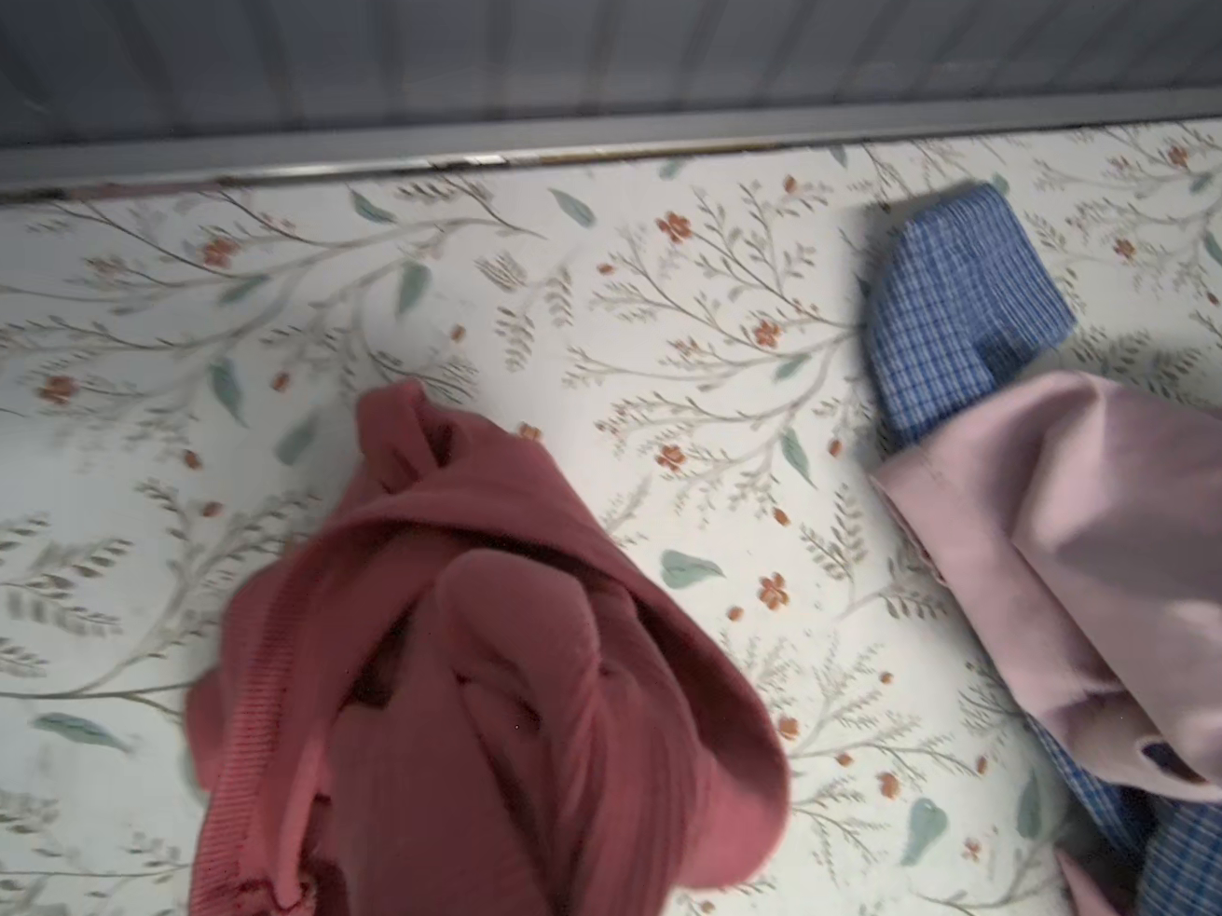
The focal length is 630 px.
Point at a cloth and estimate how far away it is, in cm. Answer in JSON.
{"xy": [967, 312], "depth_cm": 35.3}
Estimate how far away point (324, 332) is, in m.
0.308
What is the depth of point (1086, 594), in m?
0.254
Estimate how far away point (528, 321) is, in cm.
32.6
